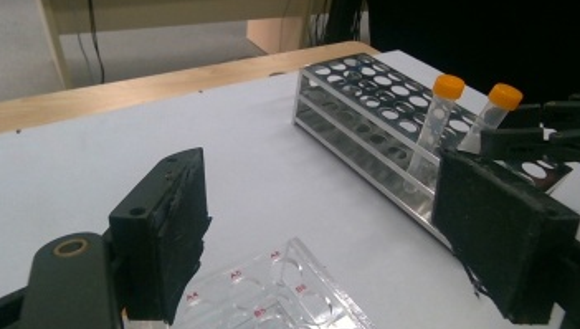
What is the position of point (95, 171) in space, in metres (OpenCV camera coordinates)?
(-0.179, 0.006, 0.324)

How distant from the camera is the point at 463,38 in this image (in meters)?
1.20

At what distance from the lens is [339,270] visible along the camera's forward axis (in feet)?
0.92

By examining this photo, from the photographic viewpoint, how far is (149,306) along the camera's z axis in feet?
0.24

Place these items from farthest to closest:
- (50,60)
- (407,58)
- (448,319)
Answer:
(50,60) → (407,58) → (448,319)

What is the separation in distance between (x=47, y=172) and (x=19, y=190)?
0.03m

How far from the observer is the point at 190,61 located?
6.647ft

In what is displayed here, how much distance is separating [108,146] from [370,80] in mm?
277

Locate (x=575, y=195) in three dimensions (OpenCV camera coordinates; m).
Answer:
(0.314, 0.035, 0.396)

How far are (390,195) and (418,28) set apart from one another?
1207 millimetres

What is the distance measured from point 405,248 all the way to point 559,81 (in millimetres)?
981

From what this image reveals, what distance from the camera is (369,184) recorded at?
0.36m

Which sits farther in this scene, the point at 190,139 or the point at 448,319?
the point at 190,139

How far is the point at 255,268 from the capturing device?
0.618 ft

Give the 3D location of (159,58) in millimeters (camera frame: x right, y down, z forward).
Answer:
(-737, -596, 2011)

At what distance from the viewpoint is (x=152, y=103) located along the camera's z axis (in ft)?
1.39

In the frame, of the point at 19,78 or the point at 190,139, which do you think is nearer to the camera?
the point at 190,139

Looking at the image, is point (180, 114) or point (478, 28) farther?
point (478, 28)

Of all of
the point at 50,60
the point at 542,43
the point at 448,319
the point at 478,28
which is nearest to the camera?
the point at 448,319

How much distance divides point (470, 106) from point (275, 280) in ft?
1.50

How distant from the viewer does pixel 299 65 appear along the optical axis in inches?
24.07

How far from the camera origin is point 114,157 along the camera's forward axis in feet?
1.12

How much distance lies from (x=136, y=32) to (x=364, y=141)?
7.623ft
